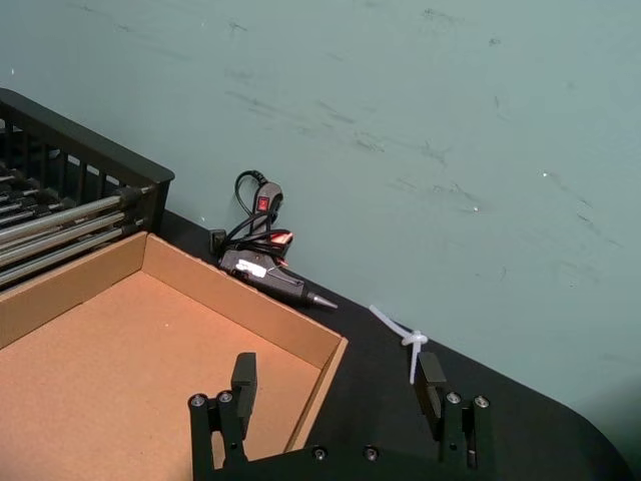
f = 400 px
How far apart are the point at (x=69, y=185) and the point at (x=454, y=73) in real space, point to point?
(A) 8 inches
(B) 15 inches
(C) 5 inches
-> B
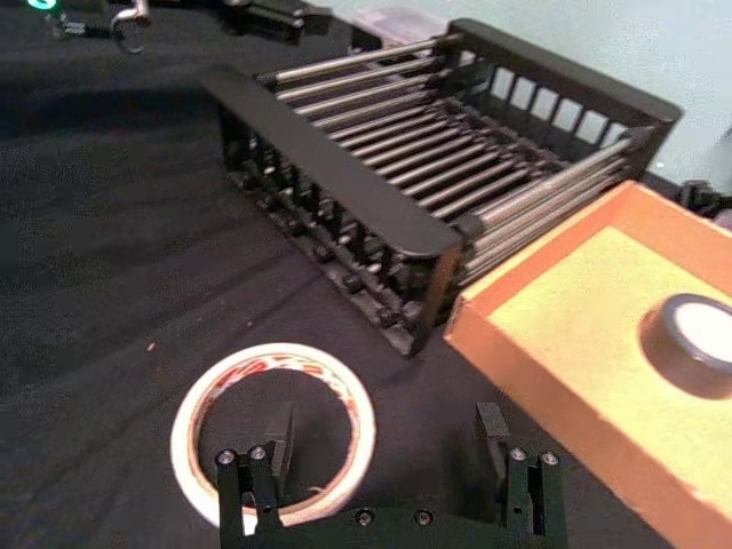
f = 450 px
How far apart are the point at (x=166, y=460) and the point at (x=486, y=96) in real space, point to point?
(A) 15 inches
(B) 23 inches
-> A
